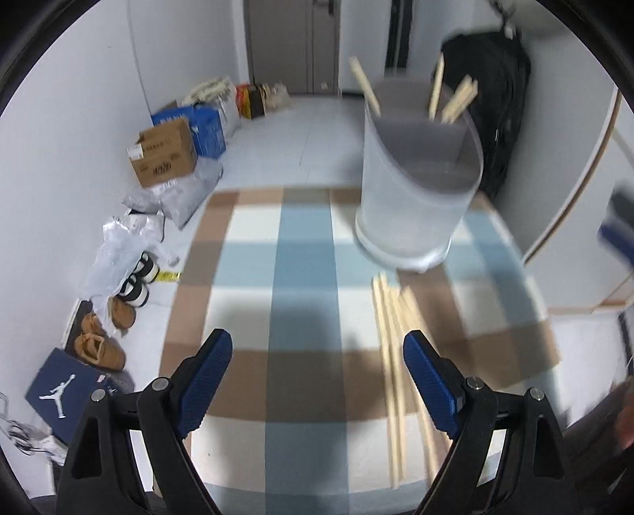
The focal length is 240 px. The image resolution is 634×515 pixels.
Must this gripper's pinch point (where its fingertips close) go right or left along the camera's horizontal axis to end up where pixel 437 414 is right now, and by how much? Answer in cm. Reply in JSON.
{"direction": "right", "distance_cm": 4.3}

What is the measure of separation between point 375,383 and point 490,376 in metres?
0.12

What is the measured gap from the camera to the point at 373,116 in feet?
0.54

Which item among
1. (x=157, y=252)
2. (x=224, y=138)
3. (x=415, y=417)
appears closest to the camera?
(x=415, y=417)

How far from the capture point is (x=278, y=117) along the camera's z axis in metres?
1.50

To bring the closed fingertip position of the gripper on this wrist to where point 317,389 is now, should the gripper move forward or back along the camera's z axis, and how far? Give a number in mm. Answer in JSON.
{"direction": "forward", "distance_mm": 42}

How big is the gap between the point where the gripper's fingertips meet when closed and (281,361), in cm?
7.3

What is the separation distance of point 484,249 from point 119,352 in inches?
35.05

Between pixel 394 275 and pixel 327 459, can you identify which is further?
pixel 394 275

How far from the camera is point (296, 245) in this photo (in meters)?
0.26

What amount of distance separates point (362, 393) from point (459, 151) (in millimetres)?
236

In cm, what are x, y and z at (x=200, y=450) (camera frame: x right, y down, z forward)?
(-9.0, 14.1, 13.6)

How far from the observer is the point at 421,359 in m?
0.09

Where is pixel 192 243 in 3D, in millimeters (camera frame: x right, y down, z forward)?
(-145, -32, 259)

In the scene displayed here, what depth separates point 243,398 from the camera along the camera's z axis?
166 mm

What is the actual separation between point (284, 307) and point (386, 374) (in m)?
0.11

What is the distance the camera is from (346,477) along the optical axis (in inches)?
5.10

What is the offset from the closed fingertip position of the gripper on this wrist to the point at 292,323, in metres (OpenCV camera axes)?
(-0.020, 0.011, 0.077)

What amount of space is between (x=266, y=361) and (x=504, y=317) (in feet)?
0.81

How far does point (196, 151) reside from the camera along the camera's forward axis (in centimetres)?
96.9

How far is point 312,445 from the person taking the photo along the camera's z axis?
0.479 ft

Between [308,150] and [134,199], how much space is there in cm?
88.9

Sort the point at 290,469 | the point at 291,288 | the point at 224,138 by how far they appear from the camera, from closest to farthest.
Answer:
the point at 290,469, the point at 291,288, the point at 224,138

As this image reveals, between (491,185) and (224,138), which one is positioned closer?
(491,185)

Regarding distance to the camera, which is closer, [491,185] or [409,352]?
[409,352]

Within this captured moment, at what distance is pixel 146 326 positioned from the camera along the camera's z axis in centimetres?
60.5

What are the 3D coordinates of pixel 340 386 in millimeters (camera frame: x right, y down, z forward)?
(19, 91, 175)
